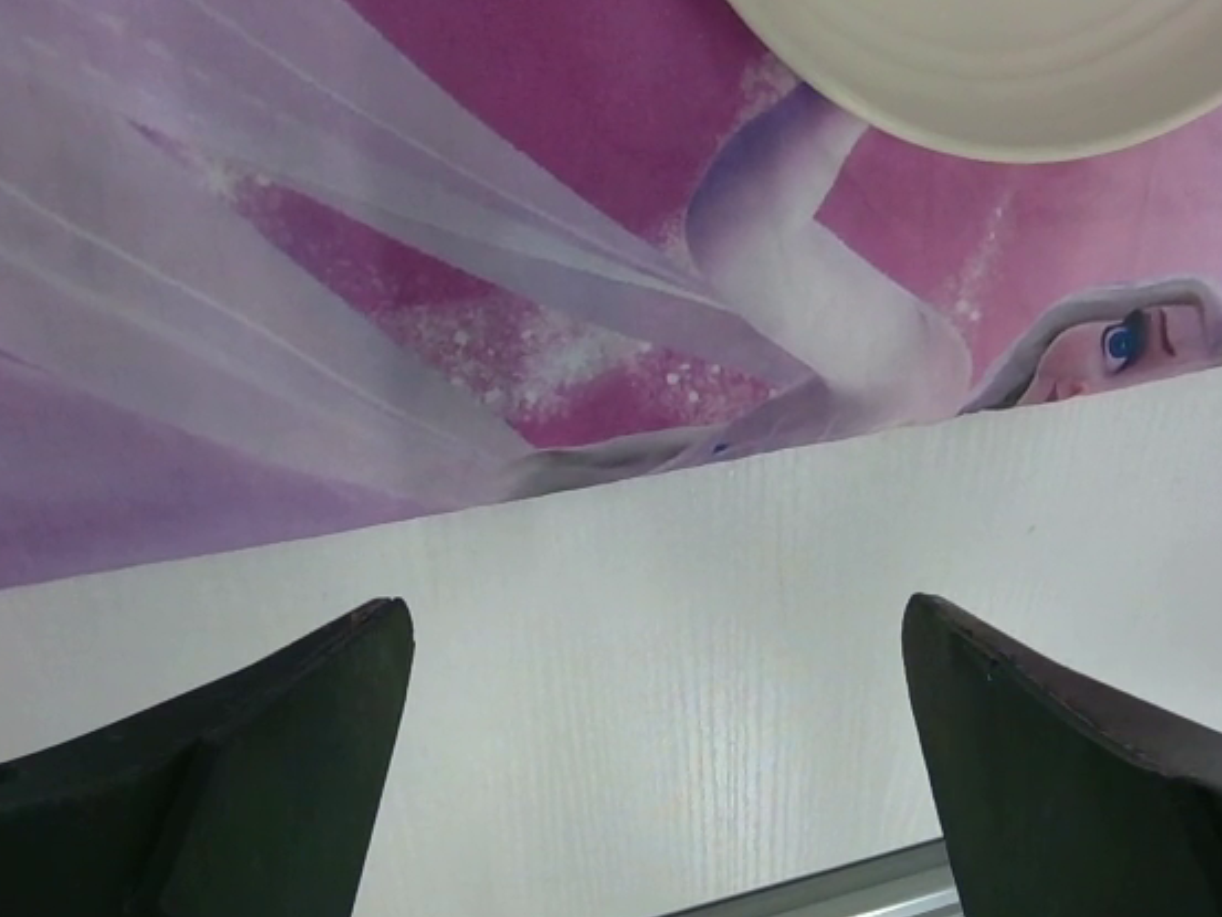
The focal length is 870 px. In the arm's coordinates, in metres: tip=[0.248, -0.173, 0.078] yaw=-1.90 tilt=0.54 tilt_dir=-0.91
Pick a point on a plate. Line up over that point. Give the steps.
Plate: pixel (1022, 69)
Where the gripper would land: (575, 488)
Offset right in the picture: about 0.099 m
Offset up in the picture: about 0.087 m
Picture right, in the arm's axes = (cos(yaw), sin(yaw)) = (cos(-1.90), sin(-1.90)) = (-0.323, -0.946)
Picture up, in the arm's axes = (-sin(yaw), cos(yaw)) = (0.946, -0.323)
Move = offset right * picture right + offset up * picture up = 0.099 * (-0.323, -0.946) + 0.087 * (0.946, -0.323) = (0.050, -0.122) m
New position = tip + move = (0.248, -0.173) + (0.050, -0.122) = (0.298, -0.295) m
Distance to move = sqrt(0.050^2 + (-0.122)^2) = 0.132 m
Lined up before the move (within 0.02 m)? 0.132 >= 0.02, so no
